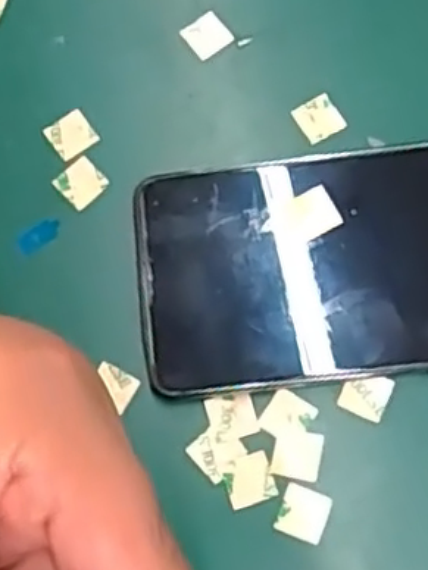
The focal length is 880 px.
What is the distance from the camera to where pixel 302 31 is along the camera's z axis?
33.1cm

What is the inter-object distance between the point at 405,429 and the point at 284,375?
0.045 m

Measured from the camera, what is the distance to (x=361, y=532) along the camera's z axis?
0.290m

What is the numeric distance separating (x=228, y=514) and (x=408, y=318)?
3.44 inches

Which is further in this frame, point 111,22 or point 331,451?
point 111,22

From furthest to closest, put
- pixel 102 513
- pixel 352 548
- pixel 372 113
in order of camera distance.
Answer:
pixel 372 113 → pixel 352 548 → pixel 102 513

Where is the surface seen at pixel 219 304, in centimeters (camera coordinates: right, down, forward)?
(0.2, 0.6, 29.5)

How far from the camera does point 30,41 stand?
1.090 ft

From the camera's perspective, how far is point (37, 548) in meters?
0.213

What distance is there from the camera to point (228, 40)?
0.329m

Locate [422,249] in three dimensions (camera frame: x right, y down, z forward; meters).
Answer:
(0.071, -0.012, 0.295)

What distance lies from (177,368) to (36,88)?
0.121 m

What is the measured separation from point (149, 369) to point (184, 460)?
0.033 m

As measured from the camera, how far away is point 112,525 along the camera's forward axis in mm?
183

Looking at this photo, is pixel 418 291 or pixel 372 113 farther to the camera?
pixel 372 113

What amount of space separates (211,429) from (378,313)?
0.068 meters

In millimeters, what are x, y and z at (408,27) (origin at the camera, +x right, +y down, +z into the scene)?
(75, -100, 332)

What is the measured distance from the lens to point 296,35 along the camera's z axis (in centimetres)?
33.1

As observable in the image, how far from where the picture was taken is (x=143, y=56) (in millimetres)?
330

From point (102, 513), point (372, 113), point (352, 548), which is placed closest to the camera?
point (102, 513)

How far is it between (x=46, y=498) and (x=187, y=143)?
0.171m

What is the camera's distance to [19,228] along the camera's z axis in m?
0.315
